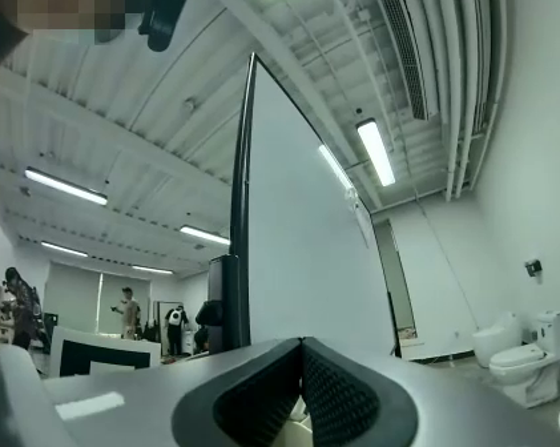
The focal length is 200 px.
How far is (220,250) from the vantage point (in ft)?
15.440

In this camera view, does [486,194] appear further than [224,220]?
No

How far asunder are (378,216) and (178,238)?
12.067ft

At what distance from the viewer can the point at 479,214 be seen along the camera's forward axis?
212.6 cm

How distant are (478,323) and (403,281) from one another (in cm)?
124.2

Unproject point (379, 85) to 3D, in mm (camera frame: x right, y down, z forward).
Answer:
(806, -1193, 1420)

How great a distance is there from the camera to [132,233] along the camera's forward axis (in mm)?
3577

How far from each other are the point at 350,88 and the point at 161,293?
24.603 feet

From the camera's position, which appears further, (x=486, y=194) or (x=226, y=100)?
(x=486, y=194)

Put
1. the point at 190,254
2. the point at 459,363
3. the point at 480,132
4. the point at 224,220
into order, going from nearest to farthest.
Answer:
the point at 480,132, the point at 459,363, the point at 224,220, the point at 190,254

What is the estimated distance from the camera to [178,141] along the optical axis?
1902mm

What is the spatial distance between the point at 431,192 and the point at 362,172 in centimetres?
136.2

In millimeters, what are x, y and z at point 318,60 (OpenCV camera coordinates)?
(251, -1218, 1273)

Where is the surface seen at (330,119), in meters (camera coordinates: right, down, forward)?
(0.419, -0.917, 1.628)

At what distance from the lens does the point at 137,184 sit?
2383mm

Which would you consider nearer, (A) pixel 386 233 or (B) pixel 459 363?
(B) pixel 459 363

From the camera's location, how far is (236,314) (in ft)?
0.603

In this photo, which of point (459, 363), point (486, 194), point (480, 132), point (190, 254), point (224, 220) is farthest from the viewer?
point (190, 254)

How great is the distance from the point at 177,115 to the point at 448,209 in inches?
143.35

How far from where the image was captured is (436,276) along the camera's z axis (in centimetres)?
229.9

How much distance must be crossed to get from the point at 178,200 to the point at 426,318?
12.866 feet

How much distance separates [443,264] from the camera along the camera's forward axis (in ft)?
7.512

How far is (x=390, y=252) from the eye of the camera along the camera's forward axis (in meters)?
2.899
